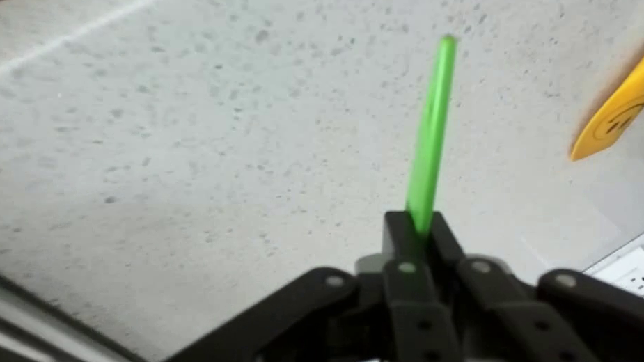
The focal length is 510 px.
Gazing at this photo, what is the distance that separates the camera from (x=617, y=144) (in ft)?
1.426

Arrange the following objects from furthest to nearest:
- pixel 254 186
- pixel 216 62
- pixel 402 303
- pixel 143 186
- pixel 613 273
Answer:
pixel 613 273
pixel 254 186
pixel 143 186
pixel 216 62
pixel 402 303

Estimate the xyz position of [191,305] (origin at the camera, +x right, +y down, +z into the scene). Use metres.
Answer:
(-0.072, 0.068, 0.279)

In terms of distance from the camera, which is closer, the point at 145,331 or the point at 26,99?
the point at 26,99

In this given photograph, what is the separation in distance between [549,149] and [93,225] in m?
0.306

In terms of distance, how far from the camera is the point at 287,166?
238mm

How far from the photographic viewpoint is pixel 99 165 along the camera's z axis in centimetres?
18.6

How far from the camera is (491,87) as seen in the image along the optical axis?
27.6 cm

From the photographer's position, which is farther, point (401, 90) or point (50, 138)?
point (401, 90)

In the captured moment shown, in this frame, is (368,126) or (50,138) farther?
(368,126)

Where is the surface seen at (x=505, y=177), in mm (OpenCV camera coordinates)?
(130, -2, 364)

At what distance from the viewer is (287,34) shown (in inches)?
7.38

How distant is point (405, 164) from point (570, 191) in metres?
0.243

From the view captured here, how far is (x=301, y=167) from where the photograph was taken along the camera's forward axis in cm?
24.4

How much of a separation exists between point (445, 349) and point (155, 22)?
0.129 metres

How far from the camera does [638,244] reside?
76.6cm

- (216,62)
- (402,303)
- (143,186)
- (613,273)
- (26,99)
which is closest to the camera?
(402,303)

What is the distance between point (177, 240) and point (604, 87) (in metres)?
0.292

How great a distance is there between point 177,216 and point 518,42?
0.188 m

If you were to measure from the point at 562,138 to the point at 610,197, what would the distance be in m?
0.212

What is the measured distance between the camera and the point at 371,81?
0.227 m

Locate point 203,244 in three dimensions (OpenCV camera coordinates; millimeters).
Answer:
(-58, 31, 247)

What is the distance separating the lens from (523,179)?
1.252 ft
